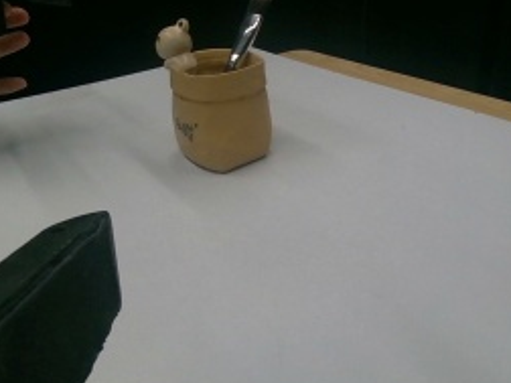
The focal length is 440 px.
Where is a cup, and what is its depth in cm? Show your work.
Location: (220, 102)
Endpoints: (173, 113), (268, 107)
Apparent span = √((268 − 173)² + (113 − 107)²) = 95 px
Actual span ≈ 7.3 cm
Depth = focal length × actual span / apparent span = 440 × 7.3 / 95 = 33.8 cm
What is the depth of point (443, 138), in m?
0.37
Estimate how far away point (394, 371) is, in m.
0.18
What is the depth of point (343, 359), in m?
0.19
